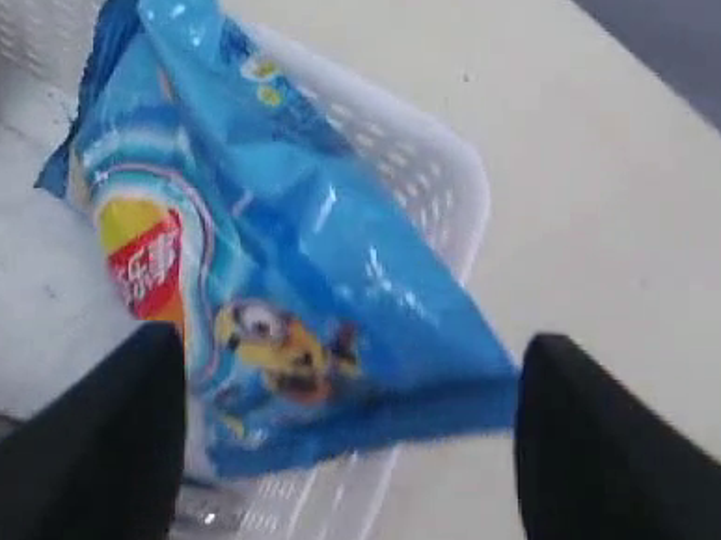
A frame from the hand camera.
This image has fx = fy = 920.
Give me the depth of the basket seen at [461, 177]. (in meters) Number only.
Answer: 0.24
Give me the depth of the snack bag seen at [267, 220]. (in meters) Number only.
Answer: 0.20
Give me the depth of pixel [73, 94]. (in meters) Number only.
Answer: 0.29
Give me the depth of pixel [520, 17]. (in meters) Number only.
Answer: 0.35
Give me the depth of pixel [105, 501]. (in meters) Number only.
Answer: 0.09
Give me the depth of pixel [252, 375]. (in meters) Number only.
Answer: 0.22
